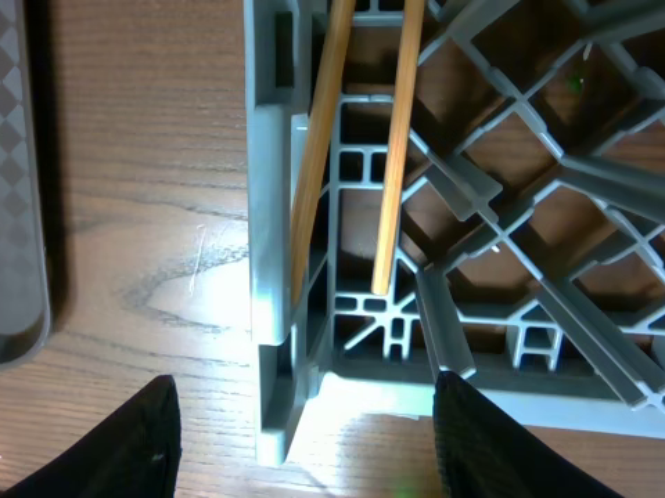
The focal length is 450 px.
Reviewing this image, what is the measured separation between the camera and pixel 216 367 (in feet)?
0.822

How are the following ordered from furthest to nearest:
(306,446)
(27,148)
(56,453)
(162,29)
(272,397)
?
1. (56,453)
2. (306,446)
3. (27,148)
4. (162,29)
5. (272,397)

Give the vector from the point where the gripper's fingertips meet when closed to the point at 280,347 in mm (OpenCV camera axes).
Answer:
(-12, -2, 50)

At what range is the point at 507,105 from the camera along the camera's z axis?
17.6 centimetres

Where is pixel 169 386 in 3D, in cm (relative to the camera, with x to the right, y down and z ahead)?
(-3.4, 2.9, 9.2)

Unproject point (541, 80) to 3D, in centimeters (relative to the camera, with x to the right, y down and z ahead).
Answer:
(7.7, -6.3, 17.0)

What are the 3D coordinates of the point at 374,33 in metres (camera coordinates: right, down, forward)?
(0.018, -0.091, 0.191)

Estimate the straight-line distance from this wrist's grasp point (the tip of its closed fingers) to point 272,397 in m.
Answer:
0.054

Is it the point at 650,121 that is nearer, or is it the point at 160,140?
the point at 650,121

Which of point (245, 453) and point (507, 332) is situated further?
point (245, 453)

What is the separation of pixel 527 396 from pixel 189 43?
21.9 centimetres

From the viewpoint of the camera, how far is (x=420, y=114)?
0.654ft

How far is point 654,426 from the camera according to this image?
0.661 feet

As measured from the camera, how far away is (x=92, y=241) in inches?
9.16

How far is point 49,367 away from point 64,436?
5.1 cm

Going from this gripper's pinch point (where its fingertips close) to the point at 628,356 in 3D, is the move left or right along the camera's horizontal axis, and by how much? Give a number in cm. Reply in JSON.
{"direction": "right", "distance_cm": 9.5}

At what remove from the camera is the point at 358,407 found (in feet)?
0.701

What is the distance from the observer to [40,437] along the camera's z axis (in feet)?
0.922

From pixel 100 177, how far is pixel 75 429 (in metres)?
0.167

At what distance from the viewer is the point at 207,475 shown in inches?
10.79

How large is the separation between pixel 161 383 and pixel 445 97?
164 millimetres

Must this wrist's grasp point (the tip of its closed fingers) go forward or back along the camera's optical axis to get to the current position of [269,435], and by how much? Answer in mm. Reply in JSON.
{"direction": "forward", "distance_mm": 42}

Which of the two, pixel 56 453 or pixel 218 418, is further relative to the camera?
pixel 56 453

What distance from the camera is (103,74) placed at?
0.674 ft

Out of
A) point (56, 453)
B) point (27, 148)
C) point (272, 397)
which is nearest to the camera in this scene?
point (272, 397)

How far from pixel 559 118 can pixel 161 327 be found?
0.729 ft

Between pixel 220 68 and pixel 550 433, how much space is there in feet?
0.818
